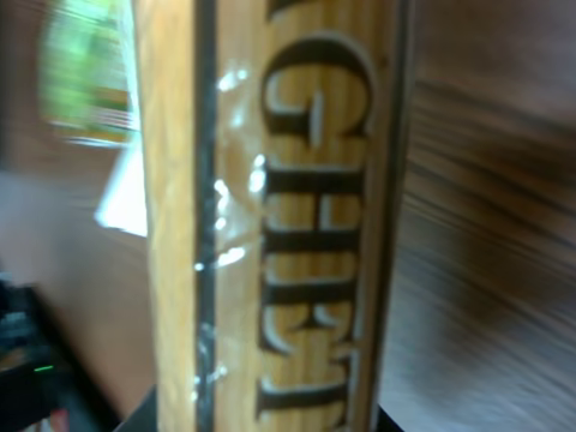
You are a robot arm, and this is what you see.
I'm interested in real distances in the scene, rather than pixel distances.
<question>how far is it point 455,43 to point 79,33</question>
<answer>about 189 millimetres</answer>
<question>how far is it point 491,238 to point 95,400</question>
<answer>about 391 millimetres</answer>
<question>how far is it point 408,178 to point 505,372</question>
<answer>about 81 millimetres</answer>
<question>How far away does point 95,400 sit from the point where this was shot?</question>
<answer>about 373 millimetres</answer>
<question>Give the depth of point 505,372 relative to the camera.</question>
<answer>about 150 millimetres</answer>
<question>Please tell me whether point 262,130 or point 455,43 is farther from the camera.</question>
<answer>point 455,43</answer>
